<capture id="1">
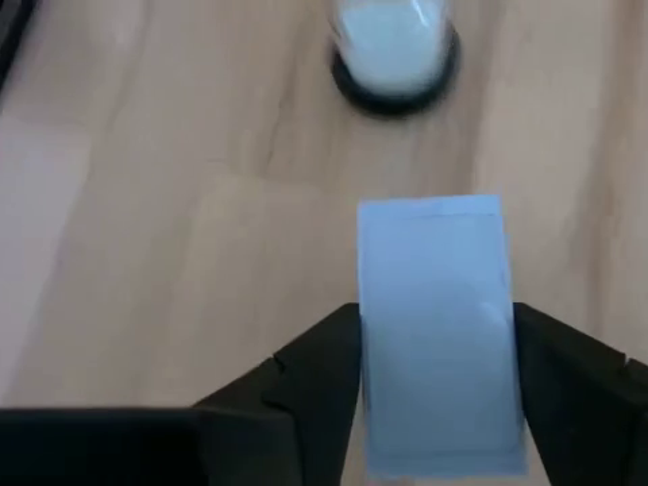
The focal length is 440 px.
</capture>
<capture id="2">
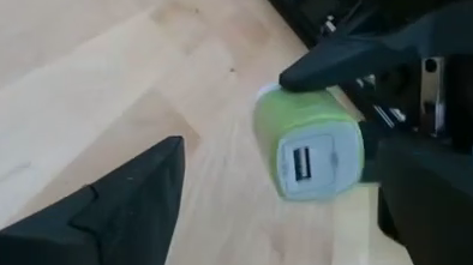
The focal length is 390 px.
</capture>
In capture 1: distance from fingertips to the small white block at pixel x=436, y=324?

about 0.4 in

